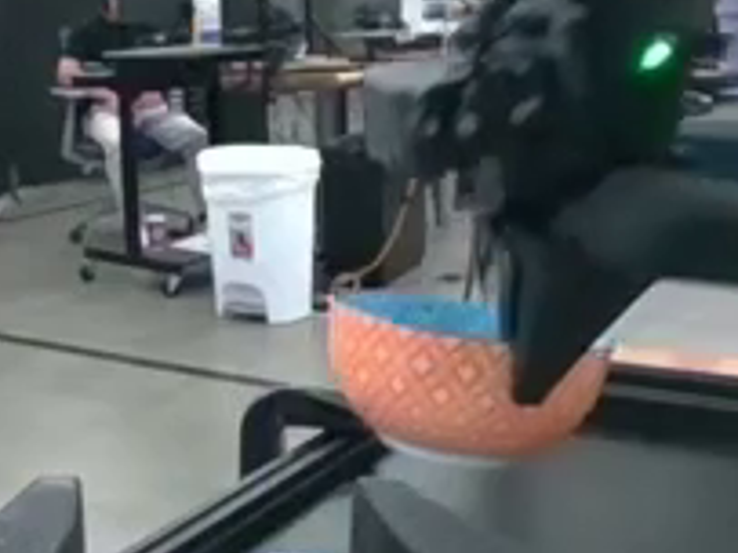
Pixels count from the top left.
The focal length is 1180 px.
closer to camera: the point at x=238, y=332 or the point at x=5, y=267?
point at x=238, y=332

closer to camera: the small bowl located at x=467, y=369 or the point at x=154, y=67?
small bowl located at x=467, y=369

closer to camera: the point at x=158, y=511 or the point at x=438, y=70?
point at x=438, y=70

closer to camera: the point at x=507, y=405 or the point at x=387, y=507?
point at x=387, y=507

